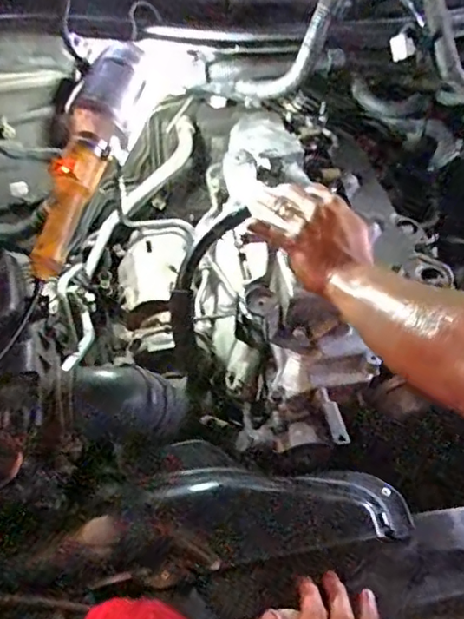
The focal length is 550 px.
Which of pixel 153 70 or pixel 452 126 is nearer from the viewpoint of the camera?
pixel 153 70

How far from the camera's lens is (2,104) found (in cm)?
87.2

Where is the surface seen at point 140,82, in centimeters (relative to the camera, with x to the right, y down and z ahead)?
(-10.7, -26.3, 68.1)

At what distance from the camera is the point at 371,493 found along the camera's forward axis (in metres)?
0.526

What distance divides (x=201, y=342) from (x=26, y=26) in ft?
1.567

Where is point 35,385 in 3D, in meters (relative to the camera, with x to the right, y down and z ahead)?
(-0.193, 0.075, 0.531)

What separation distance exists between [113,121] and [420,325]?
440 millimetres

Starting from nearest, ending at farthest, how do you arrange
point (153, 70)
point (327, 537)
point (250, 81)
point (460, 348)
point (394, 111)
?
point (460, 348)
point (327, 537)
point (153, 70)
point (250, 81)
point (394, 111)

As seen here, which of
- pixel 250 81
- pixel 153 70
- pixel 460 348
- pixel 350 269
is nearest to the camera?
pixel 460 348

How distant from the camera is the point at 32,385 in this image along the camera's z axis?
530mm

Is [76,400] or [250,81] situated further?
[250,81]

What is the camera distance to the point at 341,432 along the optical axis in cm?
57.2

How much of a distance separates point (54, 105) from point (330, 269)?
0.565m

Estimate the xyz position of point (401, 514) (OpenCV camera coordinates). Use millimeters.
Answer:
(165, 200, 516)

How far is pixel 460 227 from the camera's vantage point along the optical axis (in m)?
0.949

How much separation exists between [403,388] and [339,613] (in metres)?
0.256

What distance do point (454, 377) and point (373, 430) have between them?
27.0 cm

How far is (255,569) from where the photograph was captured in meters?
0.484

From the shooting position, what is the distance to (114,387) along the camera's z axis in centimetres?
56.2

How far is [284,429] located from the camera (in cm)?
61.7

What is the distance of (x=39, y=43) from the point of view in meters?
0.798

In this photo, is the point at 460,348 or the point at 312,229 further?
the point at 312,229

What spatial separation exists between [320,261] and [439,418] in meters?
0.223
